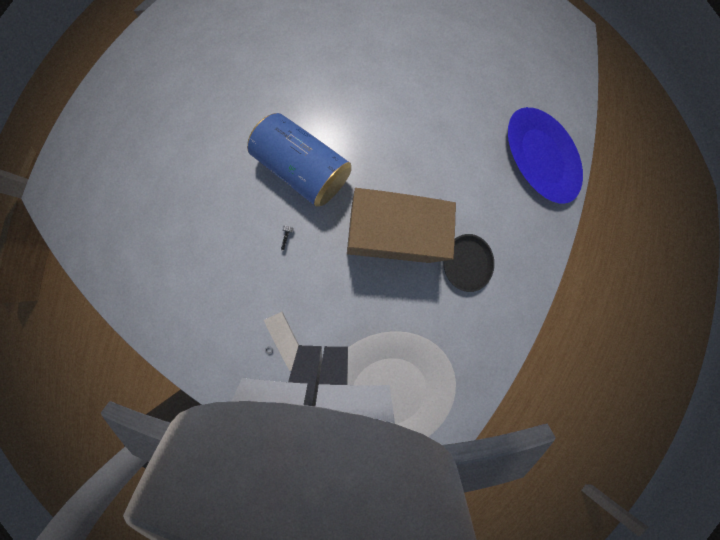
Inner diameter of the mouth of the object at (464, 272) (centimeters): 7
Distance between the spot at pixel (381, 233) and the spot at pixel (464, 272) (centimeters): 15
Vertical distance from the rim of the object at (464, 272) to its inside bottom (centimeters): 1
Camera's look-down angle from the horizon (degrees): 85
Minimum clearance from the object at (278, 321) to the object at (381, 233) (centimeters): 11
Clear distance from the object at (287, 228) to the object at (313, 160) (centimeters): 4
